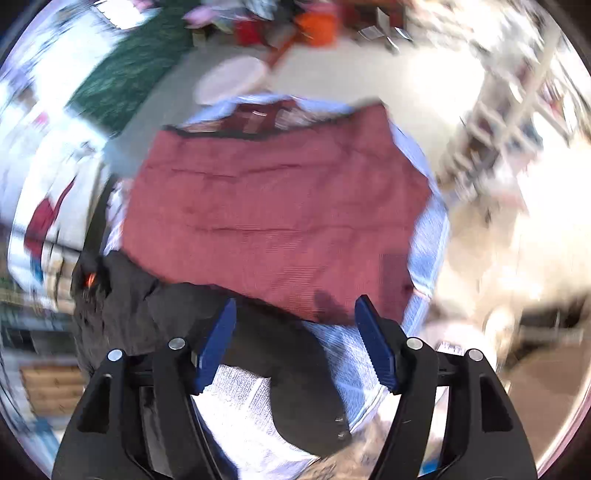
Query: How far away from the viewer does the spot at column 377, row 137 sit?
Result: 0.274 m.
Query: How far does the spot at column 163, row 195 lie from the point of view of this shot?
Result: 0.325 m.
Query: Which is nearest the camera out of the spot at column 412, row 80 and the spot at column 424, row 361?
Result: The spot at column 424, row 361.
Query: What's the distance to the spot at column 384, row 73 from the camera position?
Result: 1.157 m.
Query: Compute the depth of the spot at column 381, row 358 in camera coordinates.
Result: 0.079 m.
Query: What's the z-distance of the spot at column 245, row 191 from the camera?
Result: 0.298 m.
